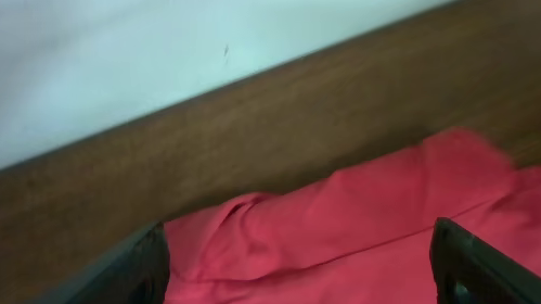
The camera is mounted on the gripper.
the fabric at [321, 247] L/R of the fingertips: right
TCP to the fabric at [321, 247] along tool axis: 2.9 inches
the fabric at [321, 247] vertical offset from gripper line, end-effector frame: down 3.3 inches
